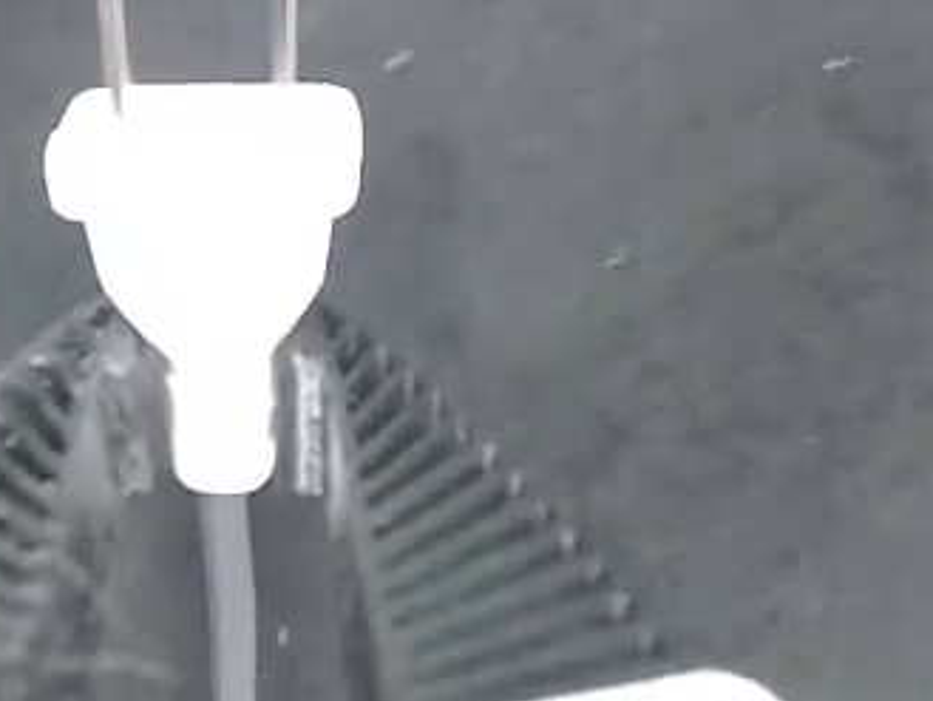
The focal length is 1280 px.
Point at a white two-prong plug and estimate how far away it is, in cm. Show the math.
Position in the image: (205, 191)
Edges: (44, 163), (328, 244)
Size in pixels = √((328 - 44)² + (244 - 163)²) = 295 px
Real size ≈ 2.6 cm
Depth = focal length × real size / size in pixels = 1280 × 2.6 / 295 = 11.3 cm
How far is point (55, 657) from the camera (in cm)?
8.9
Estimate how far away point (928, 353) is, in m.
0.17
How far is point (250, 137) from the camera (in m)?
0.11
